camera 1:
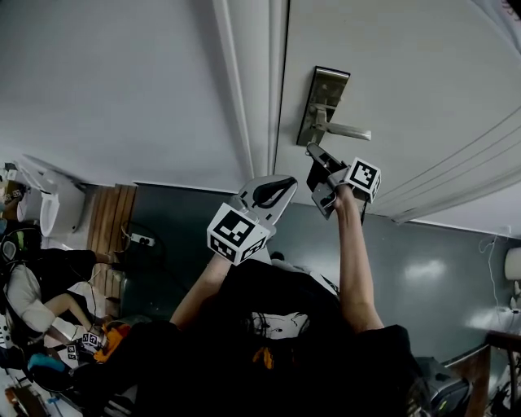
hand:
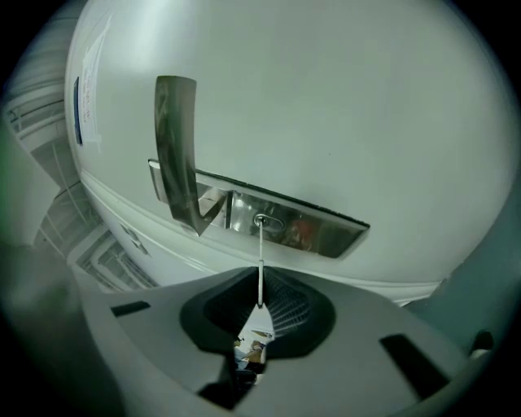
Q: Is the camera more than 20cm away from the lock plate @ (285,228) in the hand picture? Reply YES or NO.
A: NO
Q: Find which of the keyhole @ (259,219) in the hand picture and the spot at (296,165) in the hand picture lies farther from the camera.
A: keyhole @ (259,219) in the hand picture
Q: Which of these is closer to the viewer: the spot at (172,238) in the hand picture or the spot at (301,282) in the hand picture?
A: spot at (301,282) in the hand picture
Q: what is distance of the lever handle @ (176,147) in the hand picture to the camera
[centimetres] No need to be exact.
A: 6
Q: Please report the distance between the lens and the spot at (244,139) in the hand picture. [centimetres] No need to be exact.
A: 11
